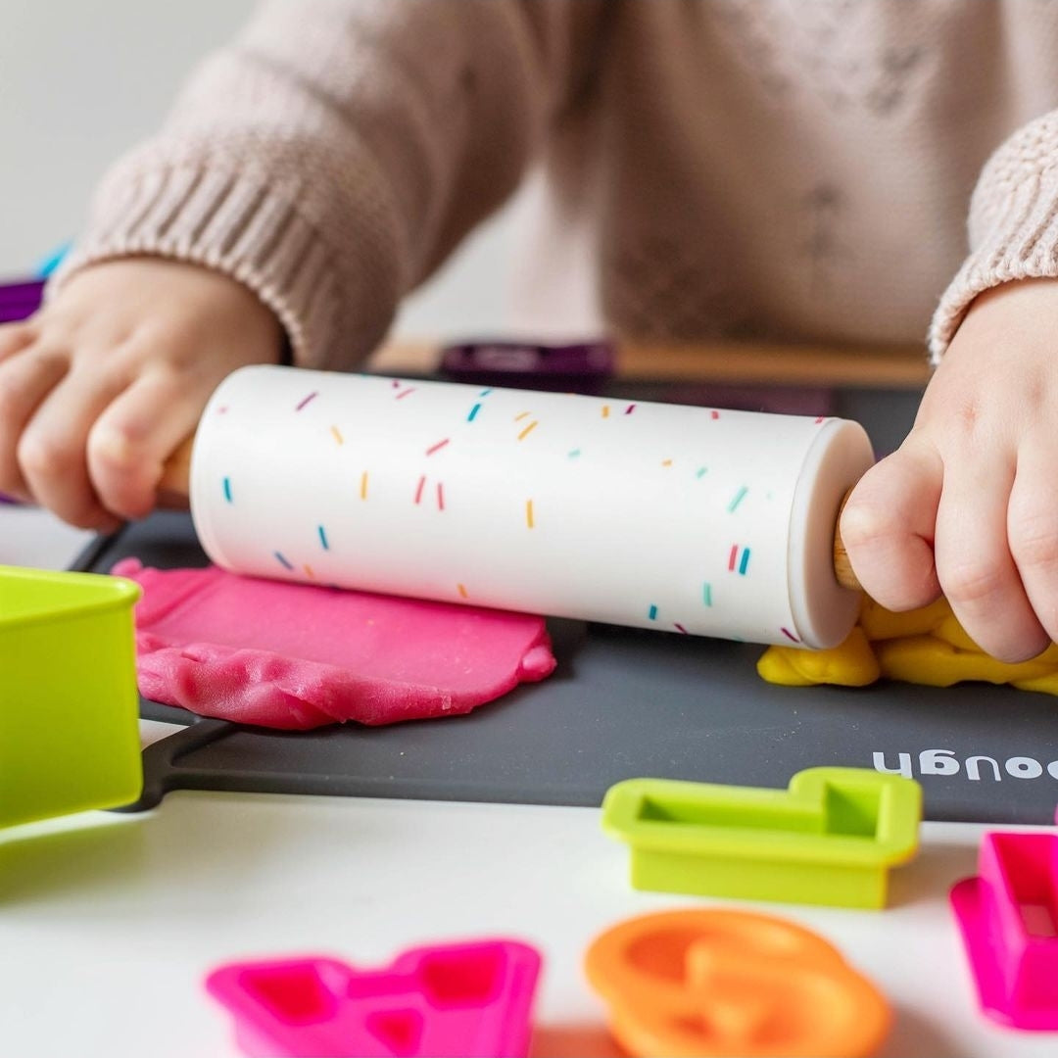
Camera-to-flattened pink dough seen at column 320, row 650 range, in mm? Digits only.
=> 360
Camera-to-green number-shaped cutter seen at column 768, row 837 range, in mm? Digits only.
=> 295
Camera-to-purple object in background seen at column 530, row 365 range, in mm? Digits only.
=> 485
Camera-to-white rolling pin range, in mm? Digits only.
=> 355
Camera-to-ribbed cuff seen at column 248, row 251 range, in mm? Digits only.
=> 436
Camera-to-spot at pixel column 560, row 519 range, in mm? Digits only.
=> 353
Where along the depth axis is the spot at pixel column 204, row 499, counting from the camera, in mm? Digits only.
=> 378
